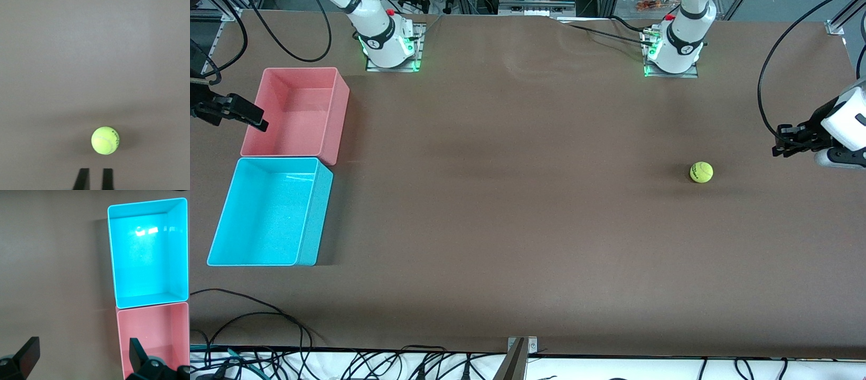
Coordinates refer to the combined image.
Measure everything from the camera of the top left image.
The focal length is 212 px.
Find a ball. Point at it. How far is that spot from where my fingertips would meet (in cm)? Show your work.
Where the fingertips would meet: at (95, 180), depth ≈ 16.4 cm
Ball: at (105, 141), depth ≈ 48.7 cm
Ahead = object depth − fingertip depth = 48.7 − 16.4 = 32.3 cm
Right of the fingertips ≈ 0.3 cm
Down from the fingertips ≈ 3.1 cm
Total distance = √(ahead² + right² + down²) = √(32.3² + 0.3² + 3.1²) = 32.4 cm
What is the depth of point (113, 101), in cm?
52.1
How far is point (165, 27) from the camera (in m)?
0.486
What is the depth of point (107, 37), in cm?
49.2
